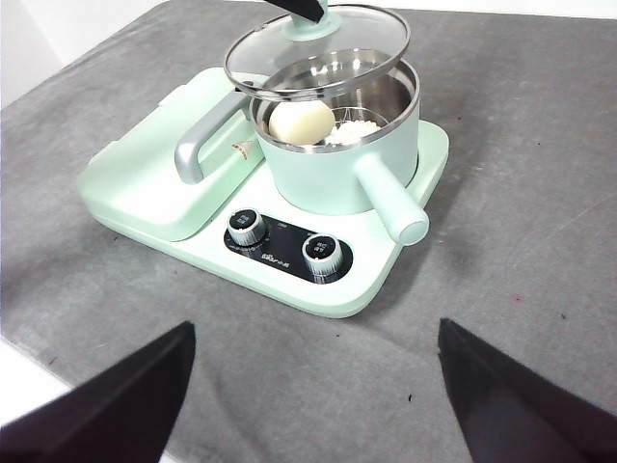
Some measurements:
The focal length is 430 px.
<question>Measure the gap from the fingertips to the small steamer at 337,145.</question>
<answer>about 25.3 centimeters</answer>
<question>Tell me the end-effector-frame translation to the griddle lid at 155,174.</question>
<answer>left by 16.7 centimeters / down by 3.8 centimeters / forward by 34.0 centimeters</answer>
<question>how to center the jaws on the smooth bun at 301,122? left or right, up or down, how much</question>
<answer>left by 1.4 centimeters / up by 2.1 centimeters</answer>
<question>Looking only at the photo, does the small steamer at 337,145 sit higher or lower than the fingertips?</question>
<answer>higher</answer>
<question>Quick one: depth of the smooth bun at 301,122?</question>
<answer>about 39.8 centimeters</answer>
